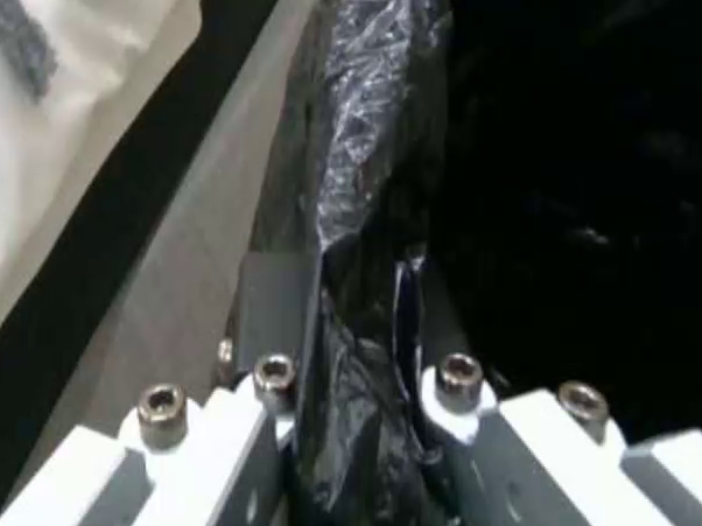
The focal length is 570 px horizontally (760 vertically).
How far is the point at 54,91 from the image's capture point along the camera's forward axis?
25.9cm

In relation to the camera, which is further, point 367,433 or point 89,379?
point 89,379

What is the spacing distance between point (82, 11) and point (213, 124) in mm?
221

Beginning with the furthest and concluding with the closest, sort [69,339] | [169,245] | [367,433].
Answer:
1. [169,245]
2. [69,339]
3. [367,433]

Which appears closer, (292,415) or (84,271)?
(292,415)

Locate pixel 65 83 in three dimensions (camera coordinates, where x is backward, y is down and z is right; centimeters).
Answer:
(-26.8, -6.8, -14.3)

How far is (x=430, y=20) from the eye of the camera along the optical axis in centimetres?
11.7

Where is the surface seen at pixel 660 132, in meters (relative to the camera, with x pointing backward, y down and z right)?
(-0.204, -0.033, 0.103)

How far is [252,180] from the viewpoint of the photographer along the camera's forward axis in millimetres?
539

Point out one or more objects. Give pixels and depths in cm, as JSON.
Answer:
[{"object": "crinkly black bag", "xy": [384, 57], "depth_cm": 11.0}]

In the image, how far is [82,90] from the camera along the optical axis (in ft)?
0.930

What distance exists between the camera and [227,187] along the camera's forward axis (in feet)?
1.663

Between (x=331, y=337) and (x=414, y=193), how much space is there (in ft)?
0.098

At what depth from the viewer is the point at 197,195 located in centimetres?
47.1

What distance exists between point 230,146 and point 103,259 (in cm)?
16.0

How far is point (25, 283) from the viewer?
0.958 feet

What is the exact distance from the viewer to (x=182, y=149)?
1.497ft

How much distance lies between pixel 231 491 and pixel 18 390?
1.008 feet
